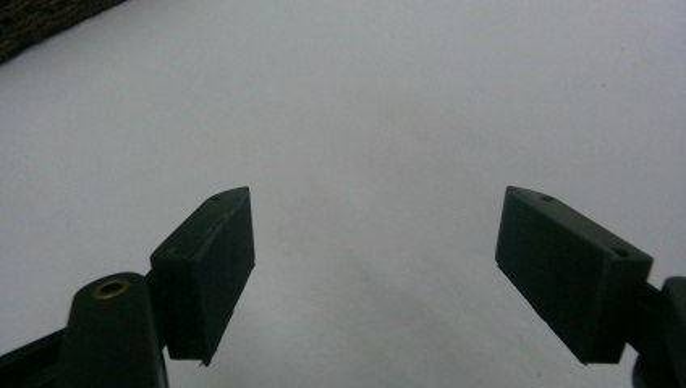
Pixel column 277, row 96 is how far from the camera?
[A] 229.1 cm [B] 23.0 cm [C] 106.4 cm [D] 49.4 cm
B
Pixel column 21, row 341 is how far from the camera?
[A] 16.4 cm [B] 35.8 cm
A
Pixel column 541, row 29 is how far from the camera?
[A] 62.3 cm [B] 24.4 cm [C] 39.0 cm
B
Pixel column 93, row 125 is how far from the camera?
[A] 36.7 cm [B] 22.8 cm
B
Pixel column 99, row 265 is how far from the camera?
[A] 2.0 cm [B] 4.1 cm [C] 8.6 cm [D] 18.0 cm
D
Pixel column 664, row 147 is how far from the camera?
[A] 19.1 cm [B] 29.1 cm
A
